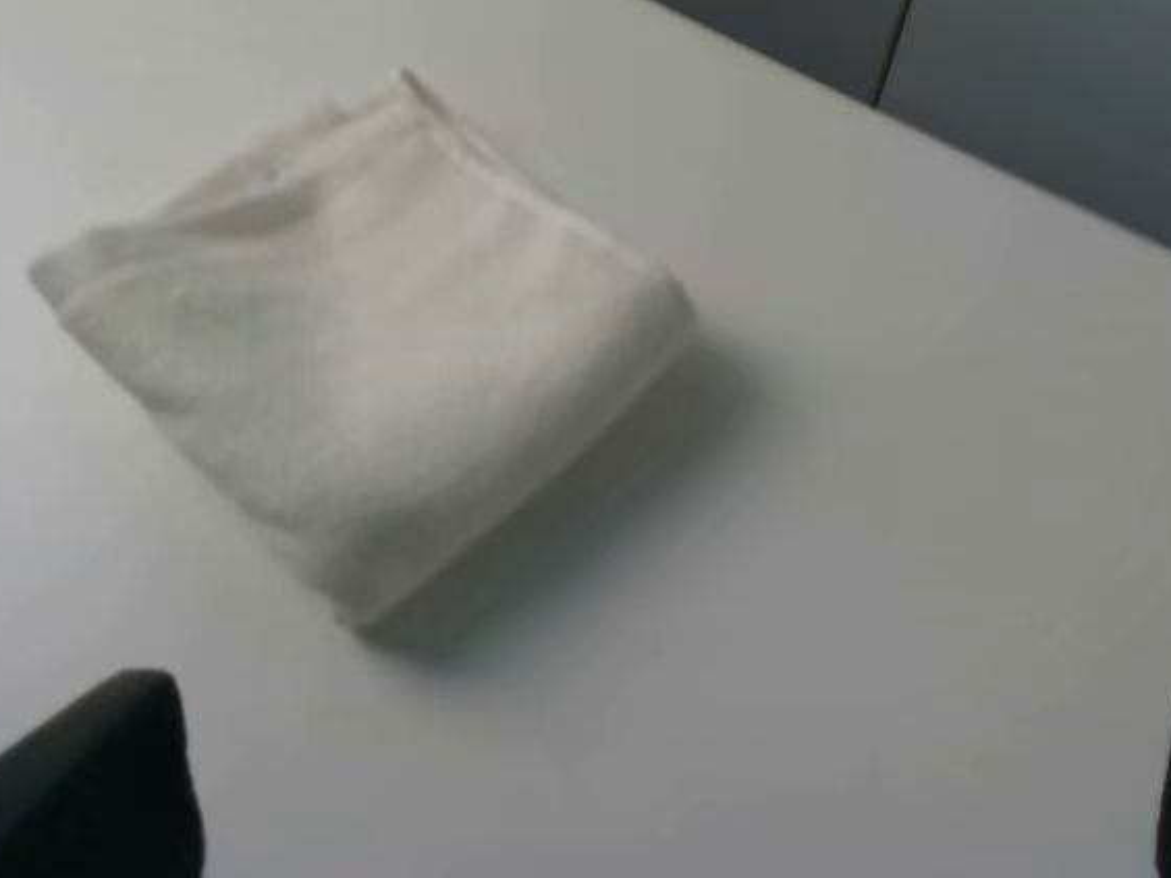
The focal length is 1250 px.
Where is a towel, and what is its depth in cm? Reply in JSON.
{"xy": [362, 351], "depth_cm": 43.2}
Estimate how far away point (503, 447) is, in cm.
41.7
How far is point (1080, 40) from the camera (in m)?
0.618
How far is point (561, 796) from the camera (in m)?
0.415
